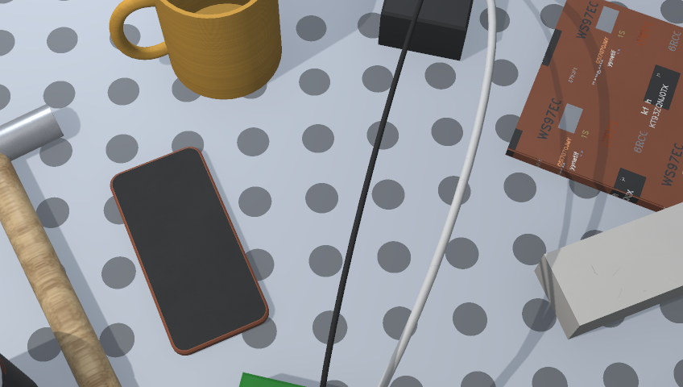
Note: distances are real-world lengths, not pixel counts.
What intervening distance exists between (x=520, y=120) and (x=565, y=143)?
38mm

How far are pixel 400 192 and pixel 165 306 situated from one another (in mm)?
192

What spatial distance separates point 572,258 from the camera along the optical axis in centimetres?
67.8

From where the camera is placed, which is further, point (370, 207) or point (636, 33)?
point (636, 33)

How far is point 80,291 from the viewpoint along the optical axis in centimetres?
70.0

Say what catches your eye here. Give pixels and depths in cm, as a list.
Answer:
- mug (210, 43): 69.0 cm

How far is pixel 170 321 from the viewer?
0.684 m

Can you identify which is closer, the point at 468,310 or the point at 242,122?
the point at 468,310

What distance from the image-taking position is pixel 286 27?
0.792 metres

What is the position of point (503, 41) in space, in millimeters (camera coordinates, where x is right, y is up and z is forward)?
(130, 122, 789)

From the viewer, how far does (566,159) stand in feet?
2.415

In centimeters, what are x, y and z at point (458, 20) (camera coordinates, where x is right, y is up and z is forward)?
(8.8, 13.0, 74.1)

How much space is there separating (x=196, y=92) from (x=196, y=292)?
16.5 cm

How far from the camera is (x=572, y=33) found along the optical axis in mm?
781

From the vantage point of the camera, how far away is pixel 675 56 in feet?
2.538

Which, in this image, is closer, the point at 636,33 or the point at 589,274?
the point at 589,274

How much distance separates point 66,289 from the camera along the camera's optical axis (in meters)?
0.678

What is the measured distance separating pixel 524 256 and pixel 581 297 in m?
0.062
